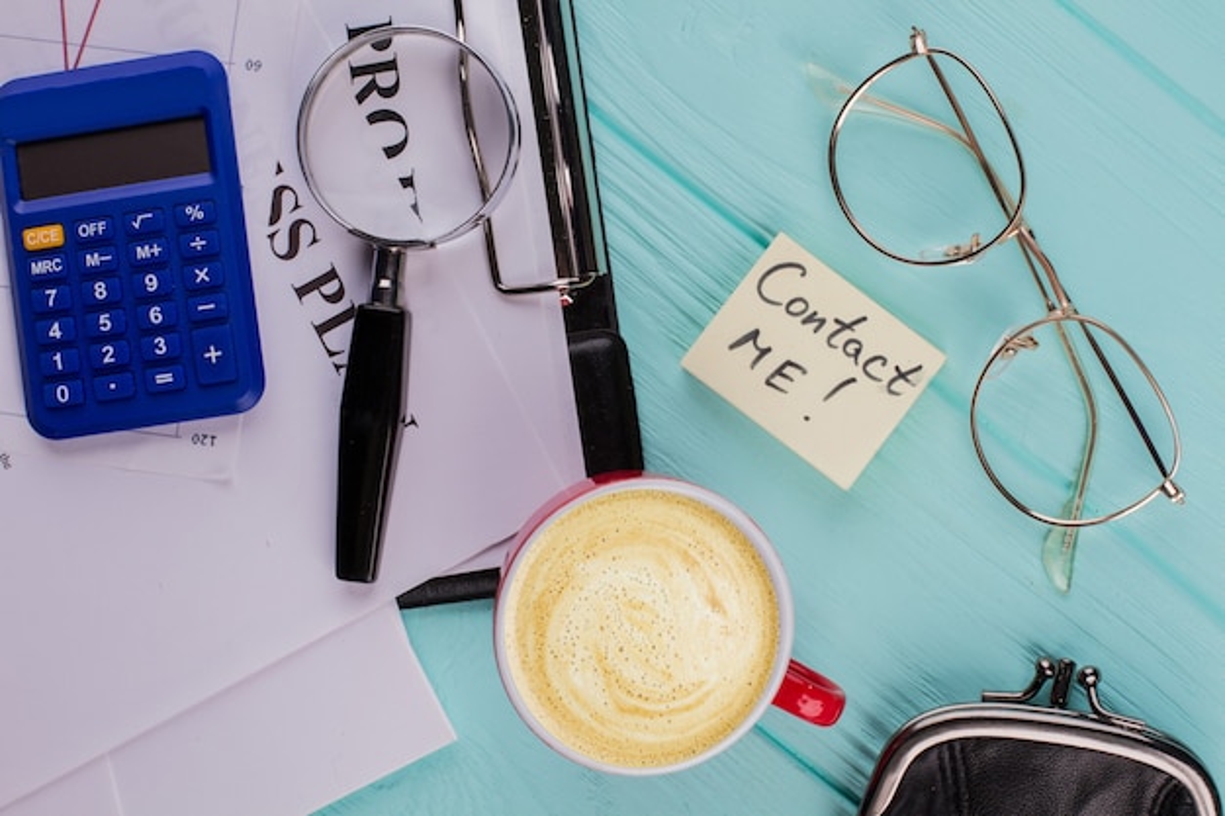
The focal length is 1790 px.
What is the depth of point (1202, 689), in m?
0.50
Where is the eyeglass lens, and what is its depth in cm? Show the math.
Pixel: (926, 163)
Opposite edges: (903, 59), (950, 261)
Size in pixels = √((950 − 903)² + (261 − 59)²) = 207 px
Physical size ≈ 5.7 cm
Depth = focal length × physical size ÷ size in pixels = 1790 × 5.7 ÷ 207 = 49.3 cm
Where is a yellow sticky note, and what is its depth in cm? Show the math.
Pixel: (813, 361)
Opposite edges: (728, 298), (897, 423)
Size in pixels = √((897 − 728)² + (423 − 298)²) = 210 px
Physical size ≈ 5.8 cm
Depth = focal length × physical size ÷ size in pixels = 1790 × 5.8 ÷ 210 = 49.4 cm
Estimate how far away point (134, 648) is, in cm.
50.5
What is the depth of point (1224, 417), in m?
0.49
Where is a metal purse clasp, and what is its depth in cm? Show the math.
Pixel: (1063, 689)
Opposite edges: (985, 691), (1145, 725)
Size in pixels = √((1145 − 985)² + (725 − 691)²) = 164 px
Physical size ≈ 4.5 cm
Depth = focal length × physical size ÷ size in pixels = 1790 × 4.5 ÷ 164 = 49.1 cm
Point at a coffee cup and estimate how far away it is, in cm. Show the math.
Pixel: (646, 625)
Opposite edges: (505, 566), (838, 711)
Size in pixels = √((838 − 505)² + (711 − 566)²) = 363 px
Physical size ≈ 9.2 cm
Depth = focal length × physical size ÷ size in pixels = 1790 × 9.2 ÷ 363 = 45.4 cm
